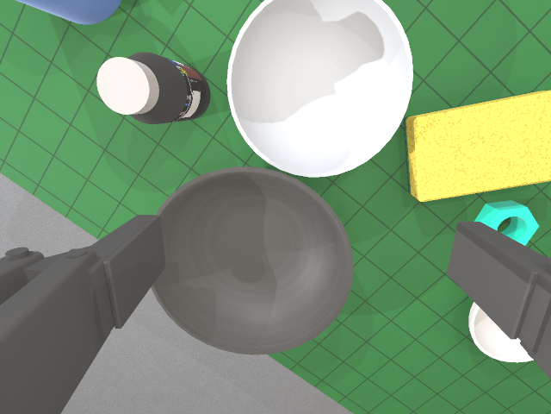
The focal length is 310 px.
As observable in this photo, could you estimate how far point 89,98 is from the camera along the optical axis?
27.5 centimetres

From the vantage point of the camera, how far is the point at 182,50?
0.257 metres

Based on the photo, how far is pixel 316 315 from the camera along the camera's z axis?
282 millimetres

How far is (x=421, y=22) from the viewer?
240 mm

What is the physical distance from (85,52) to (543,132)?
377 mm

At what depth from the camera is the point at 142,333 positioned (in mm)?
1503

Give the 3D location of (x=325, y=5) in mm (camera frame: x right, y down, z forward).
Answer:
(36, -144, 219)

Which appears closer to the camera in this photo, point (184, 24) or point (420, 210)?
point (184, 24)

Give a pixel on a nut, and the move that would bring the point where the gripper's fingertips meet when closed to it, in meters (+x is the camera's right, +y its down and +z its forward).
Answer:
[516,225], offset (0.207, 0.003, 0.162)

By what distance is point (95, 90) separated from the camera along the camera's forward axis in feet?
0.892

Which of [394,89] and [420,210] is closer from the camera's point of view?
[394,89]

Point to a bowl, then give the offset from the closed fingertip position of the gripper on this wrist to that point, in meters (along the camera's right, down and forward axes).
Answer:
[319, 83], offset (0.025, -0.117, 0.140)

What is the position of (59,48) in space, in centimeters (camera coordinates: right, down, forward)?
(-18.6, -13.6, 26.3)

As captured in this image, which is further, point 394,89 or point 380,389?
point 380,389

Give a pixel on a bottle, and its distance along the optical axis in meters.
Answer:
(152,89), 0.175 meters

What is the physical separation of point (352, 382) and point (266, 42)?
365mm

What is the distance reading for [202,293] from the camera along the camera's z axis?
304 mm

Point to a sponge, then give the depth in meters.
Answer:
[479, 147], 0.240 meters

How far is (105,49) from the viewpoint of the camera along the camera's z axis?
26.1 centimetres

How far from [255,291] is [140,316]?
138.4 centimetres

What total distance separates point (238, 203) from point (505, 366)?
13.48 inches
